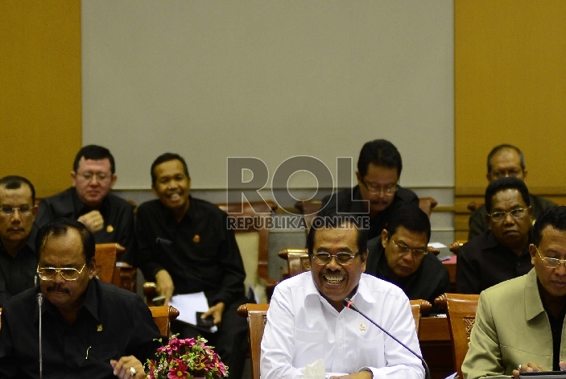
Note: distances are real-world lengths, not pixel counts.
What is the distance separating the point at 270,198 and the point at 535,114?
69.5 inches

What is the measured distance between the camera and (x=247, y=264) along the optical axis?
10.2 metres

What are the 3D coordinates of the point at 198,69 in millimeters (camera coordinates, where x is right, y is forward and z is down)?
(-541, 10984, -767)

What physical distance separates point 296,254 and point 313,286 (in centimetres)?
208

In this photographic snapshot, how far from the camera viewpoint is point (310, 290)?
5.78m

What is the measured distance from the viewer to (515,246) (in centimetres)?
777

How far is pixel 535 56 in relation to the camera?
428 inches

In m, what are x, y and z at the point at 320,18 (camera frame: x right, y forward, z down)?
(0.24, 10.97, -1.10)

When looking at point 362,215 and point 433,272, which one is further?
point 362,215

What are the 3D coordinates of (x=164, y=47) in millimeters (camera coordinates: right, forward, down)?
(-757, 10979, -906)

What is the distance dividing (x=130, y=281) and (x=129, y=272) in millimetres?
73

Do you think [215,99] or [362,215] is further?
[215,99]

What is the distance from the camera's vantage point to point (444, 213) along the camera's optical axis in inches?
431

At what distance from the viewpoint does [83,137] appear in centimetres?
1097

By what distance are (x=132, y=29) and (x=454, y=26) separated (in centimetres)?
205

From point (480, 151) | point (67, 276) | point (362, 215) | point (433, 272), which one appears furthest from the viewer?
point (480, 151)

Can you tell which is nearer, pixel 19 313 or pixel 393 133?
pixel 19 313

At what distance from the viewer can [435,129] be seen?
11.0m

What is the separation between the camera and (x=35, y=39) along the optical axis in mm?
10893

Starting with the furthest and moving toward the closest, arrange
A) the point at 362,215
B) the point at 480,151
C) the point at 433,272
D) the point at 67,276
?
the point at 480,151, the point at 362,215, the point at 433,272, the point at 67,276

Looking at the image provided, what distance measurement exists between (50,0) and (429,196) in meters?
2.71

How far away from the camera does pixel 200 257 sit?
950cm

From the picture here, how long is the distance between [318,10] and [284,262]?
163 centimetres
